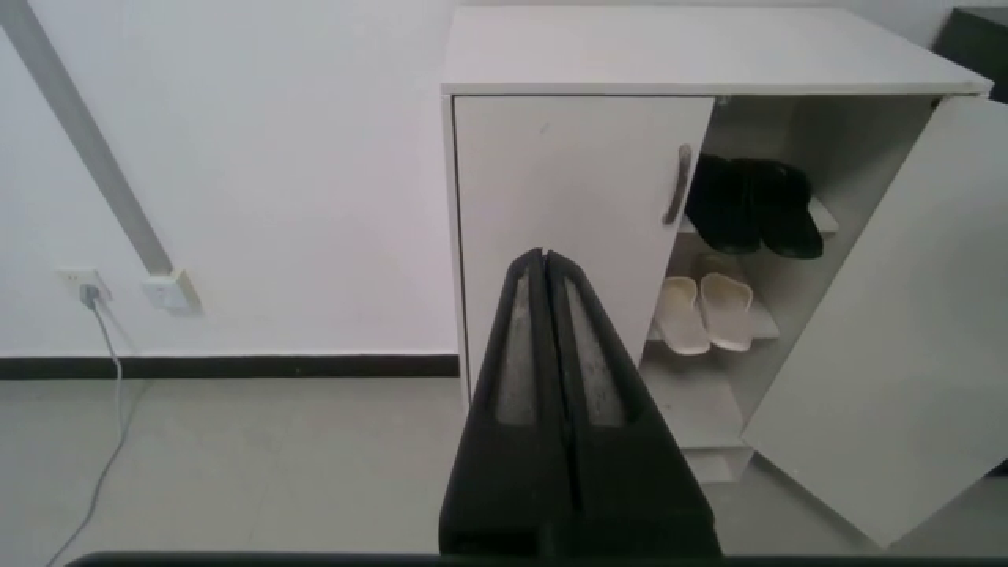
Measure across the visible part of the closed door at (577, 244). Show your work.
True size ≈ 22.5 cm
Edges: (460, 244), (673, 244)
Apparent size = 673 − 460 = 213 px
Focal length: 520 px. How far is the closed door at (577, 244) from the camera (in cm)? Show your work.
Distance = focal length × true size ÷ apparent size = 520 × 22.5 ÷ 213 = 54.9 cm
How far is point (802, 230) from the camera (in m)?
0.603
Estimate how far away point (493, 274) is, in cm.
56.4
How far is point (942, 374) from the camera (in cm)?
57.6
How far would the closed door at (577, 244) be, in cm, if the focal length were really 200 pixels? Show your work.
Distance = focal length × true size ÷ apparent size = 200 × 22.5 ÷ 213 = 21.1 cm
